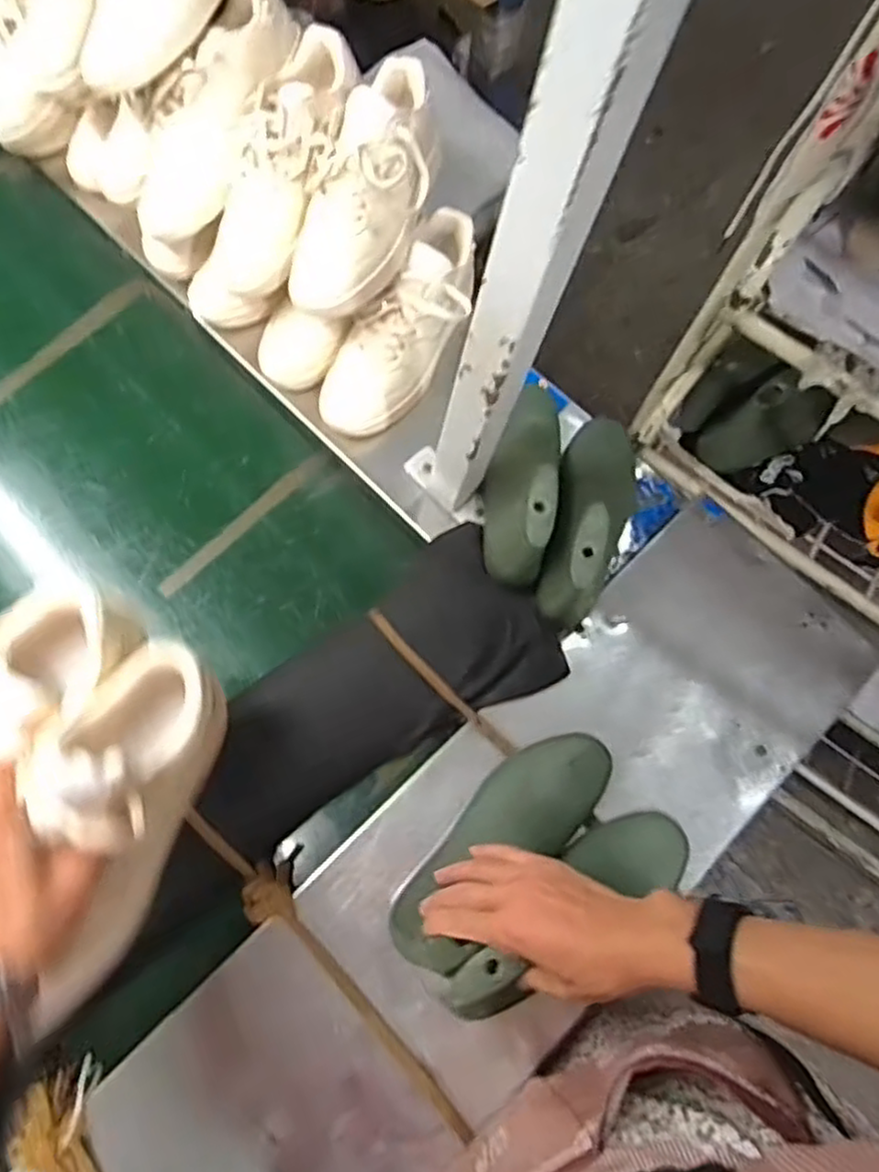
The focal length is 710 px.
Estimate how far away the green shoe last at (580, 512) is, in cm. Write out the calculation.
Edges: (610, 420), (567, 631)
Actual size ≈ 21.8 cm
Apparent size = √((610 - 567)² + (631 - 420)²) = 215 px
Distance from the camera = focal length × actual size / apparent size = 710 × 21.8 / 215 = 72.0 cm
